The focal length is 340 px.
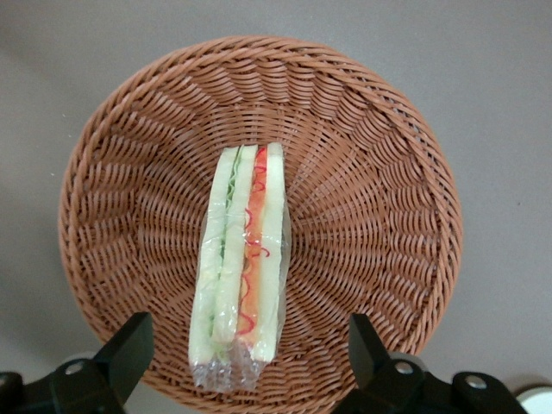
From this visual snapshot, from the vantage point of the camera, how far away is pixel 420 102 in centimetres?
26.9

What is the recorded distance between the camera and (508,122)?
0.270 meters

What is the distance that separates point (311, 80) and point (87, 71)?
7.38 inches

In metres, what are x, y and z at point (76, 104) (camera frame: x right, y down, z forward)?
(-0.170, -0.090, 0.280)

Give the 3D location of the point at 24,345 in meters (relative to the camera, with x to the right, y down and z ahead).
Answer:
(-0.254, 0.134, 0.333)

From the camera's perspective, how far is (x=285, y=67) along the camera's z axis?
22.5 centimetres

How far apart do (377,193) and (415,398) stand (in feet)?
0.638

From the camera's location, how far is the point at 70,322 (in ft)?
1.067

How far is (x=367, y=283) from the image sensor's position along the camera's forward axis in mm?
289

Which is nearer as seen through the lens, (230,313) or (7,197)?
(230,313)

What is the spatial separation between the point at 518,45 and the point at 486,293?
208mm

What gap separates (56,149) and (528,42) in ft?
1.293

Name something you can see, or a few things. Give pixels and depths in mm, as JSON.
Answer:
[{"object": "sandwich", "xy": [245, 251], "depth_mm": 203}, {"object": "basket", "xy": [371, 173], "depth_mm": 270}]

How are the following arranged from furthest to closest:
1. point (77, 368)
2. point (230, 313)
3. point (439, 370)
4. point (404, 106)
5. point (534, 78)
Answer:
1. point (439, 370)
2. point (534, 78)
3. point (404, 106)
4. point (230, 313)
5. point (77, 368)

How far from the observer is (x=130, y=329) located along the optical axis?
0.129 meters

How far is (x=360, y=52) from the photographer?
262 millimetres

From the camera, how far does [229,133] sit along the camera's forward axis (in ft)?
0.876

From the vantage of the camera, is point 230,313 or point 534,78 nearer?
point 230,313
